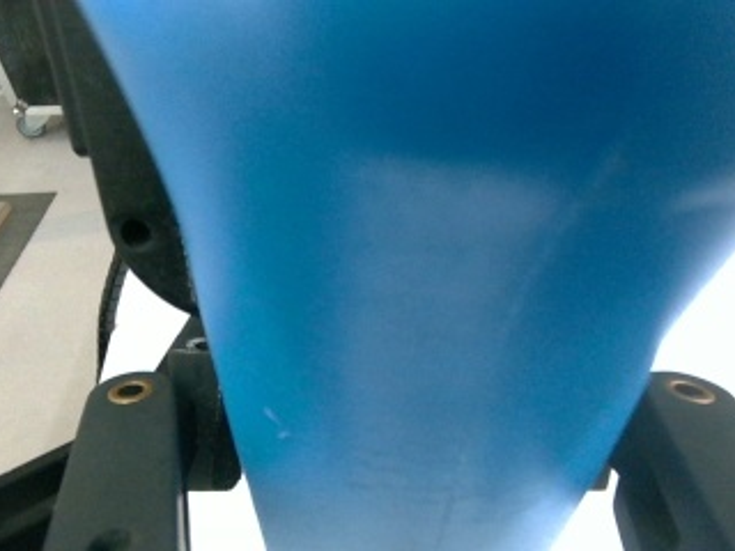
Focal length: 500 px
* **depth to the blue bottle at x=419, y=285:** 4.5cm.
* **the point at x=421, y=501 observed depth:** 6.7cm.
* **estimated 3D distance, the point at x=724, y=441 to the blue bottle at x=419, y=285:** 5.0cm.
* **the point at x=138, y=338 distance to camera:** 31.8cm.
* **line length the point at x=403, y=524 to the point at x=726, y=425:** 4.5cm.
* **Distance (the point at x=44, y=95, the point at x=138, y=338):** 156.7cm.
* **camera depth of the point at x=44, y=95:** 148.0cm.
